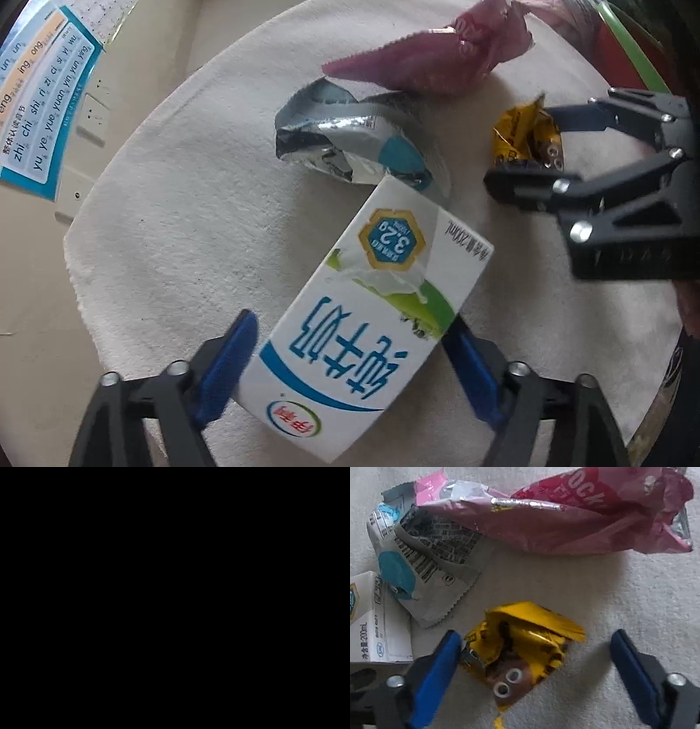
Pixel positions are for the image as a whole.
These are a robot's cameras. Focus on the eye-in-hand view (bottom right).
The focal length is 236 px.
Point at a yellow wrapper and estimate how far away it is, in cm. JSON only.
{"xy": [518, 648], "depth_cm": 9.7}
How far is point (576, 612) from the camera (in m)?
0.12
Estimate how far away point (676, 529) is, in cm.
8.8
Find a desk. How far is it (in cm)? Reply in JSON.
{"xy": [652, 599], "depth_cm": 12.1}
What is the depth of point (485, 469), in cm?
16.1
